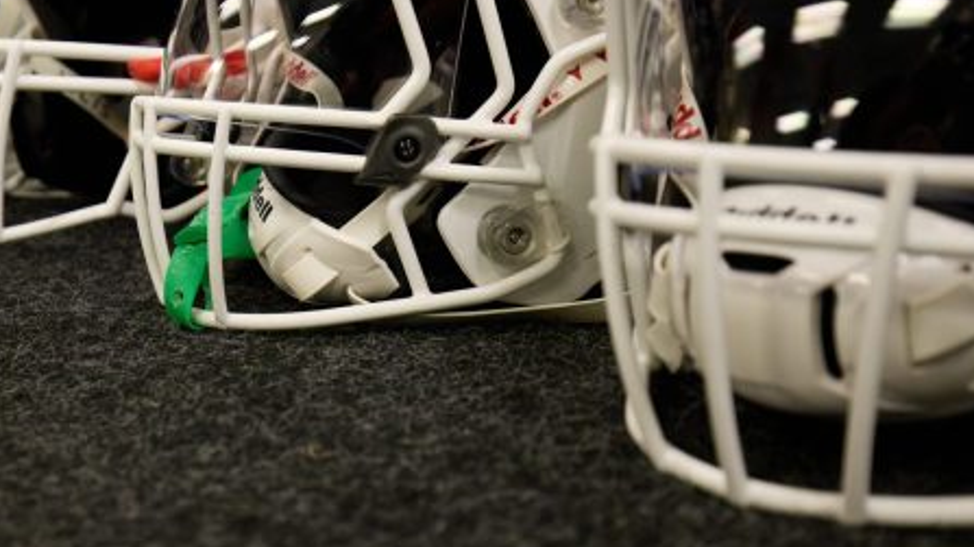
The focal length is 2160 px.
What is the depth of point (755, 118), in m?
0.74
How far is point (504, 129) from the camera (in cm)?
85.8
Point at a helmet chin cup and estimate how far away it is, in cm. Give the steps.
Position in the image: (319, 251)
Edges: (251, 221), (399, 284)
Size in the image = √((399 - 251)² + (284 - 221)²) = 161 px
Actual size ≈ 6.7 cm
Depth = focal length · actual size / size in the image = 2160 · 6.7 / 161 = 89.9 cm
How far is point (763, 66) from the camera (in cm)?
74.4
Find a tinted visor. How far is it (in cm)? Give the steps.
Position in the image: (373, 46)
Edges: (286, 55), (537, 29)
Size in the image = √((537 - 286)² + (55 - 29)²) = 252 px
Actual size ≈ 10.7 cm
Depth = focal length · actual size / size in the image = 2160 · 10.7 / 252 = 91.7 cm
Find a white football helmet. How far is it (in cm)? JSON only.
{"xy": [410, 27], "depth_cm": 86.3}
